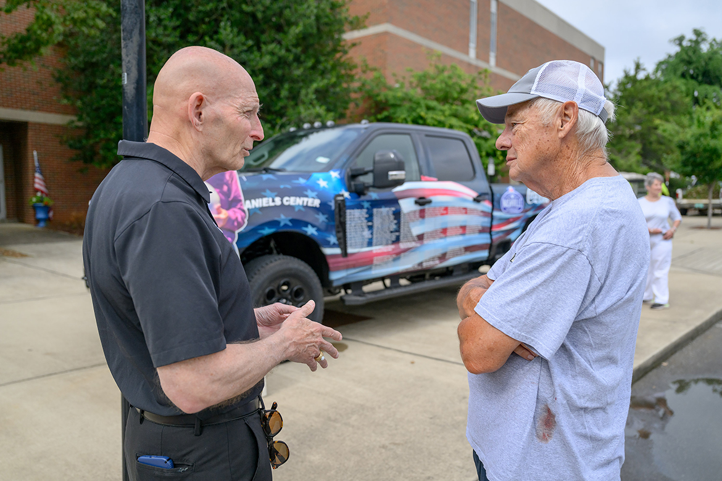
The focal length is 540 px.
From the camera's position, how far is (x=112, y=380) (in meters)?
4.25

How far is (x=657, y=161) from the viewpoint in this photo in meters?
32.8

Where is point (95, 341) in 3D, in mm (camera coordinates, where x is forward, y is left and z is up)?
(5285, 2604, -997)

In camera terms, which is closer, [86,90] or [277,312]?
[277,312]

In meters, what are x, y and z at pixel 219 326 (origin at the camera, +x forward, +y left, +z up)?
(1.23, 0.32, -0.20)

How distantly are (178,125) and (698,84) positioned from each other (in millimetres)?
55191

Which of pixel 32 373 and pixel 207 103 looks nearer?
pixel 207 103

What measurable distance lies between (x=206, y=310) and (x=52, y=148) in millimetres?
17642

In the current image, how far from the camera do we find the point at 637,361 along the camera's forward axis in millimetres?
4891

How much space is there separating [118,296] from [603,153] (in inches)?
54.5

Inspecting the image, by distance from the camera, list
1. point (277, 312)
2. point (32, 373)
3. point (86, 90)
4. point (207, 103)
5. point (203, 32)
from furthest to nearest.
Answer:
point (86, 90)
point (203, 32)
point (32, 373)
point (277, 312)
point (207, 103)

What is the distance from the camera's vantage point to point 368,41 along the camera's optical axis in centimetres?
1867

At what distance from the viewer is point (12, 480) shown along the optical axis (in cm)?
285

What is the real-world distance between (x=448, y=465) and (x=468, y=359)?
72.6 inches

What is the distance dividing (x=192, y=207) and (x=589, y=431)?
1.20 metres

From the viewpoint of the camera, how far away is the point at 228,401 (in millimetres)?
1479

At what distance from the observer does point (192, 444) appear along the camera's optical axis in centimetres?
143

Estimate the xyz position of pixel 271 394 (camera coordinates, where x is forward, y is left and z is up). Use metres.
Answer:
(4.03, 0.67, -1.16)

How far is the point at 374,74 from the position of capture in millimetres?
17422

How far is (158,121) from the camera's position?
4.65 ft

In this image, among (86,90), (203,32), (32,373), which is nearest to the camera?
(32,373)

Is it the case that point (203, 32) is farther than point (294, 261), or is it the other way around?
point (203, 32)

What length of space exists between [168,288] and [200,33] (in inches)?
448
